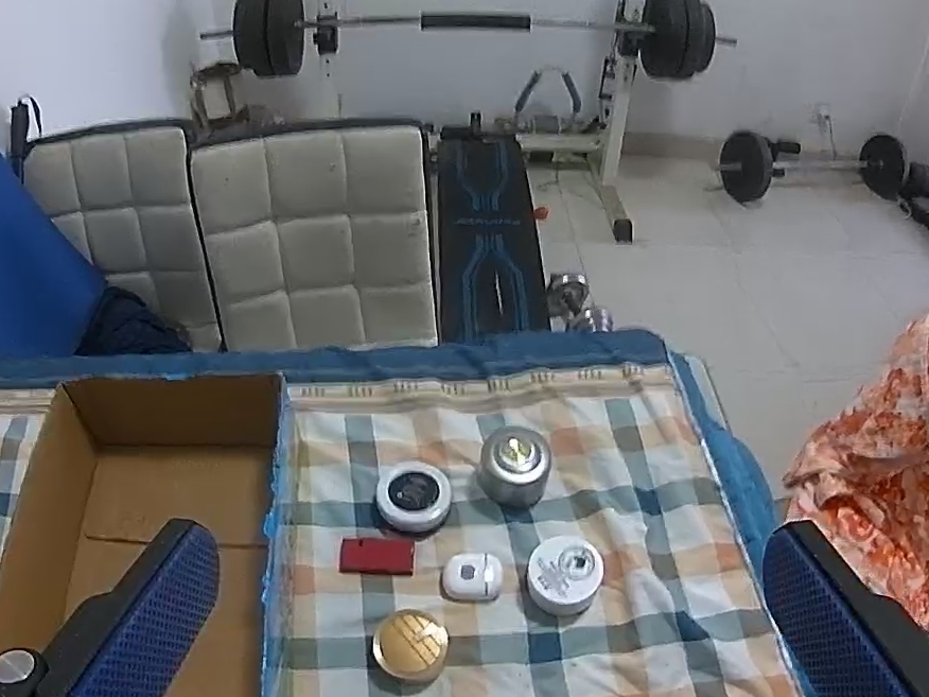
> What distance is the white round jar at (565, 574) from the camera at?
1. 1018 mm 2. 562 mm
2. 562 mm
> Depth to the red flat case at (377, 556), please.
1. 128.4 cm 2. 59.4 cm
2. 59.4 cm
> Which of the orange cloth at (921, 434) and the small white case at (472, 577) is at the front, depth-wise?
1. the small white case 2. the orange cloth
1. the small white case
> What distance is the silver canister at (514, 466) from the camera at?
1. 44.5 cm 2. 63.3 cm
2. 63.3 cm
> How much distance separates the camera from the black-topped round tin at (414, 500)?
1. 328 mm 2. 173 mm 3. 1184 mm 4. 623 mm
4. 623 mm
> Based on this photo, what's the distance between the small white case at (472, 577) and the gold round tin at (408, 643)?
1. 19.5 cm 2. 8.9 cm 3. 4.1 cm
2. 8.9 cm
